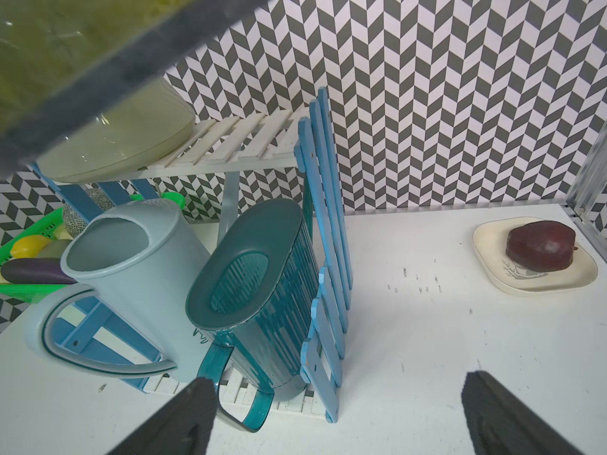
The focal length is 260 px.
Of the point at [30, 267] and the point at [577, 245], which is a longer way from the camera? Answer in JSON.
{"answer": "point at [30, 267]"}

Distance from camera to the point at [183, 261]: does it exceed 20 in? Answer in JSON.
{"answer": false}

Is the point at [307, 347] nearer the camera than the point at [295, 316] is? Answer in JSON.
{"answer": true}

